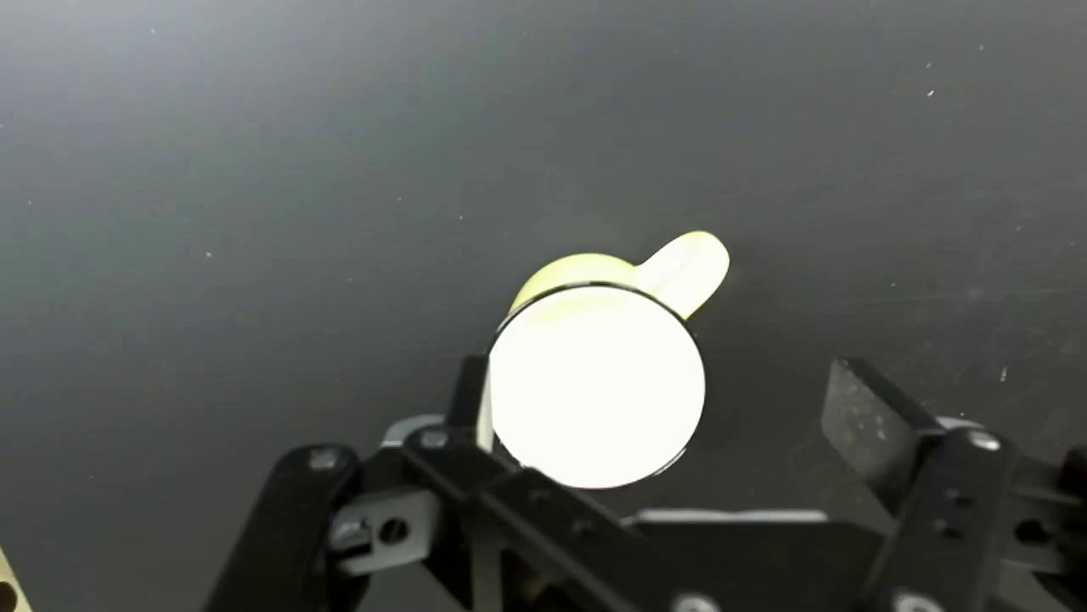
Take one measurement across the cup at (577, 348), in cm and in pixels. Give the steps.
Real size ≈ 8.4 cm
Endpoints: (497, 334), (704, 371)
Apparent size = √((704 - 497)² + (371 - 334)²) = 210 px
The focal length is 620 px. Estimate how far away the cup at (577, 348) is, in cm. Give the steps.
Distance from the camera = focal length × real size / apparent size = 620 × 8.4 / 210 = 24.8 cm
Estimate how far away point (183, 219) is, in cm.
33.1
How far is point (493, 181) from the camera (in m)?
0.32
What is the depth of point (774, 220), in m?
0.32
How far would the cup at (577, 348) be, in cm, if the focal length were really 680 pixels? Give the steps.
Distance from the camera = focal length × real size / apparent size = 680 × 8.4 / 210 = 27.2 cm
